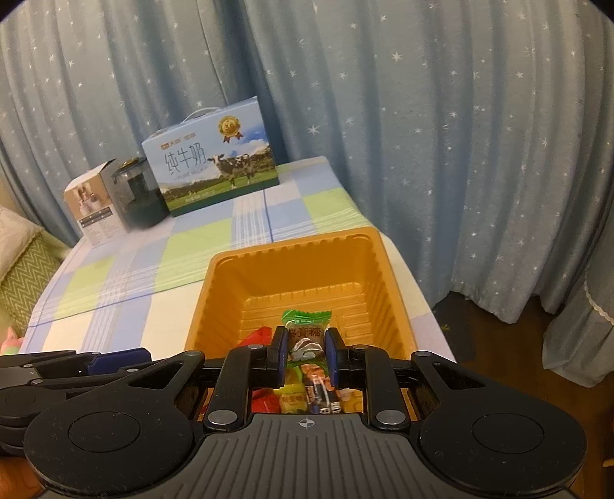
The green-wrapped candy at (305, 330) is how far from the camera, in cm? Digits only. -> 14
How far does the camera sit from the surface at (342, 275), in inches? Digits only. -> 15
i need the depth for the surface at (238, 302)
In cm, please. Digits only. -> 38
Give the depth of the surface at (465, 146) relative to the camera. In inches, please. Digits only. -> 29
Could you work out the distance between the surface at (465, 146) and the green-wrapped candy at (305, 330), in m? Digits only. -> 0.88
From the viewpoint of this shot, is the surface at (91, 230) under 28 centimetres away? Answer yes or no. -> No.
